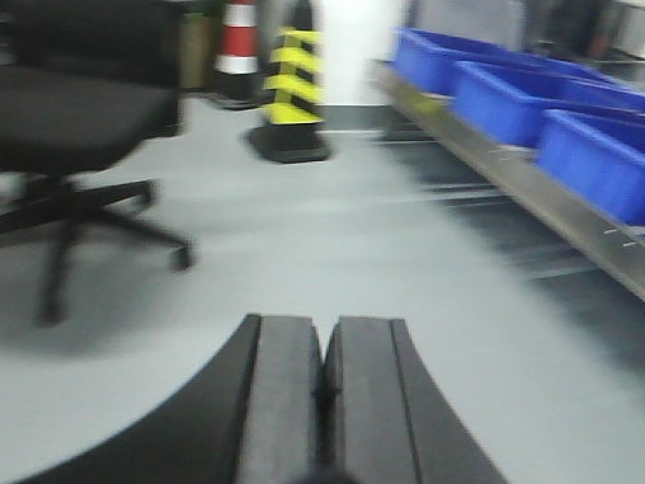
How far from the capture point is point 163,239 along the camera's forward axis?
1711 millimetres

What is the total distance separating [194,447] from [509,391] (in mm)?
1488

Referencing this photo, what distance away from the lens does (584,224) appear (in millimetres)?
1801

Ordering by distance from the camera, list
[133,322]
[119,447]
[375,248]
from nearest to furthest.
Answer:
[119,447], [133,322], [375,248]

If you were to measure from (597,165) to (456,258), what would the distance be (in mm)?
477

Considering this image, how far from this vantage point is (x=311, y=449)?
0.089 metres

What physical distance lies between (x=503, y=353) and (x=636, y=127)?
34.68 inches

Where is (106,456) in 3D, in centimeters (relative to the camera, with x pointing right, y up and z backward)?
(-2.5, -2.5, -7.4)

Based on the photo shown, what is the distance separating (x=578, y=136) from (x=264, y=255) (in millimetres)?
974

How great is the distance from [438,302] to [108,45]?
110.0 centimetres

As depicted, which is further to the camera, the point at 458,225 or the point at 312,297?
the point at 458,225

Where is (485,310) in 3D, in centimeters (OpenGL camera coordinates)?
(44.5, -18.7, -173.1)

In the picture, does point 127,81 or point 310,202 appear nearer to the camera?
point 127,81

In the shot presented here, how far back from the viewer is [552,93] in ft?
7.885

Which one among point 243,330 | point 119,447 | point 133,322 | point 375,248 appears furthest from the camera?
point 375,248

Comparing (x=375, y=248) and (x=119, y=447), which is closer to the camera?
(x=119, y=447)

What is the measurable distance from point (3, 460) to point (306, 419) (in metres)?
1.216

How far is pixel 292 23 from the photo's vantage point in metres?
2.268

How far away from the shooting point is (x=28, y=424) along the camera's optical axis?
1.189m

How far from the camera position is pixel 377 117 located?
2754 millimetres

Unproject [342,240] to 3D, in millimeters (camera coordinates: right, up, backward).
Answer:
(61, 4, -1953)

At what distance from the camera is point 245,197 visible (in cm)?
214.3

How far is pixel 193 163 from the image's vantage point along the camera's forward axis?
2.345 m
